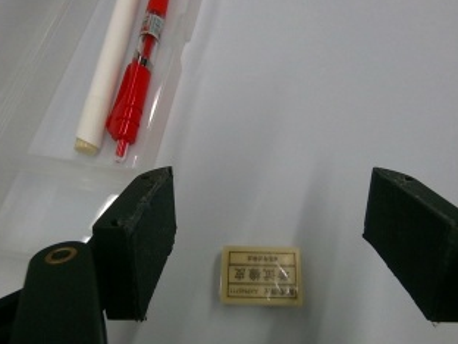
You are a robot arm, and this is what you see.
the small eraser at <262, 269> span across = 22 mm
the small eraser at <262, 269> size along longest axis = 31 mm
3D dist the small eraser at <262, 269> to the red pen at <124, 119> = 100 mm
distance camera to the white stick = 159 mm
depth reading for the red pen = 162 mm
